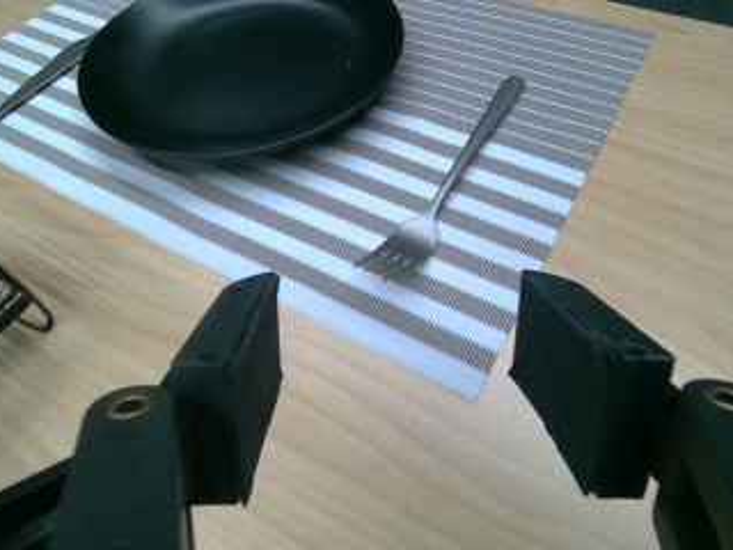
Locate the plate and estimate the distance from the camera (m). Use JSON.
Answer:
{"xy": [237, 72], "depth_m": 0.334}

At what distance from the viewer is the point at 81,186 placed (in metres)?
0.296

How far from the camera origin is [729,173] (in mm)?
273

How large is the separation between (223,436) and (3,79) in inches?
16.49

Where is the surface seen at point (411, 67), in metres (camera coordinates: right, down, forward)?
(0.030, -0.141, 0.339)

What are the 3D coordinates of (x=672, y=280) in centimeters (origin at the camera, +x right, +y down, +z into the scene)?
(14.6, 0.3, 23.9)

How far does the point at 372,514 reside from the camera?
0.630 feet

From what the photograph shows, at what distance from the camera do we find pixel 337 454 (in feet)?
0.672

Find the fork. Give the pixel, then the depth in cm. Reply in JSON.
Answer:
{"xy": [452, 179], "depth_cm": 27.3}

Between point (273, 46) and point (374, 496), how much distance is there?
297mm

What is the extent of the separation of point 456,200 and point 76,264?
0.209 meters

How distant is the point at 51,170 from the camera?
1.001ft

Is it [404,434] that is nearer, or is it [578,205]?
[404,434]

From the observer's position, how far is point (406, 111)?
1.030 ft

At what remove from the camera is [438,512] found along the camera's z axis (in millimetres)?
191

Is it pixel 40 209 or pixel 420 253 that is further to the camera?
pixel 40 209

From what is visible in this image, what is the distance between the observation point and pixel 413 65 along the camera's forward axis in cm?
33.9

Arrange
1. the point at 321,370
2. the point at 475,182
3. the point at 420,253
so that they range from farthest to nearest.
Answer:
the point at 475,182
the point at 420,253
the point at 321,370

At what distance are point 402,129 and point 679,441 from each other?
0.265m
